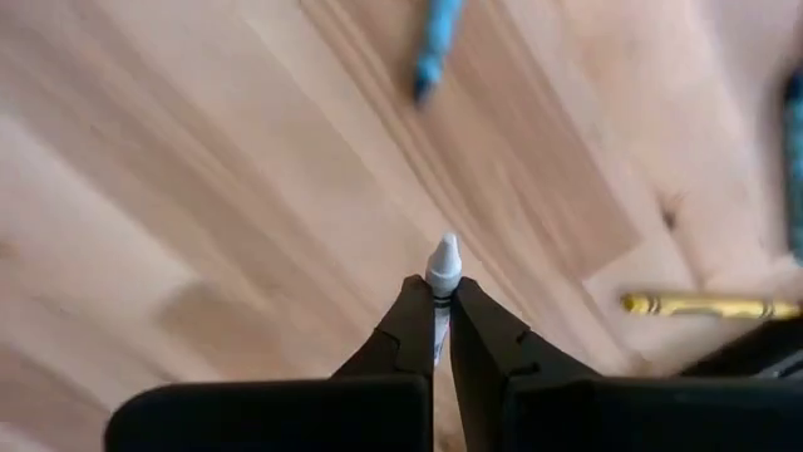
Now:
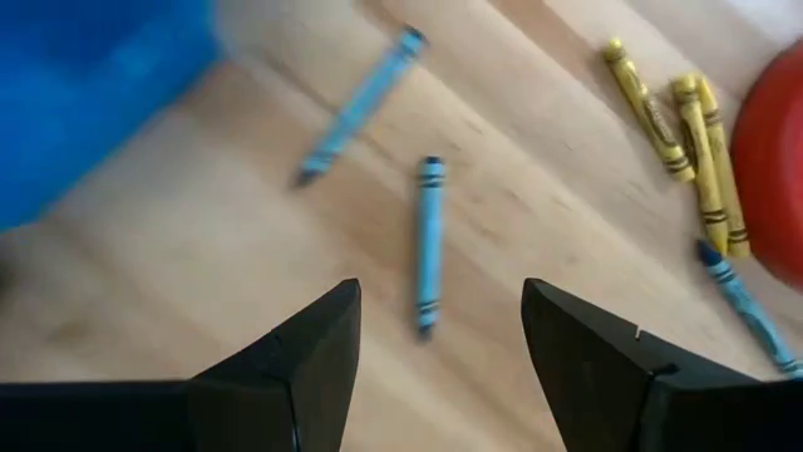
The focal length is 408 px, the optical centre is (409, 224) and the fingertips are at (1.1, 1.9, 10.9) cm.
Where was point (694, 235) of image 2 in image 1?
[793, 65]
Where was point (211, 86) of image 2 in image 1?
out of view
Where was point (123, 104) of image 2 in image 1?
out of view
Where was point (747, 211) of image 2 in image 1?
out of view
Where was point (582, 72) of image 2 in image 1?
out of view
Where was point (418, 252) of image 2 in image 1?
out of view
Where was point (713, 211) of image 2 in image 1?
out of view
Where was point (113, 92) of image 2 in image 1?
out of view
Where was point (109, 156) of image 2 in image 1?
out of view
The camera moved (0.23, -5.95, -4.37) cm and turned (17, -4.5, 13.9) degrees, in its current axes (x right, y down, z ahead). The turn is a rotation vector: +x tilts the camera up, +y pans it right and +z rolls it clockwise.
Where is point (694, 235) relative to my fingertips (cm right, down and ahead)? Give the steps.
In image 1: (793, 65)
Lens distortion: small
Without the rotation = (793, 65) rotated by (-17, 4.5, -13.9) degrees = (779, 99)
Disparity in y = 99 - 235 = -136 px
Pixels from centre = 99 - 224 = -125 px
Depth = (focal length * move down - pixels from centre * move ahead) / disparity = (408 * (-5.95) - (-125) * (-4.37)) / (-136) = (-2427.6 - 546.25) / (-136) = -2973.85 / (-136) = 21.9 cm
Right of the camera ≈ 15.5 cm
Down from the camera ≈ 0.6 cm
Offset = (right, down, depth) - fingertips = (15.5, 0.6, 21.9) - (1.1, 1.9, 10.9) = (14.4, -1.3, 11.0) cm
Between the fingers? no
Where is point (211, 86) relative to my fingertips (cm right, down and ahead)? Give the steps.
In image 1: out of view, so can't triangulate
Estimated depth ≈ 19.2 cm
Right of the camera = (x - centre x) * depth / focal length = (211 - 409) * 19.2 / 408 = -9.3 cm
Down from the camera = (y - centre y) * depth / focal length = (86 - 224) * 19.2 / 408 = -6.5 cm
Offset = (right, down, depth) - fingertips = (-9.3, -6.5, 19.2) - (1.1, 1.9, 10.9) = (-10.4, -8.4, 8.3) cm
Between the fingers? no
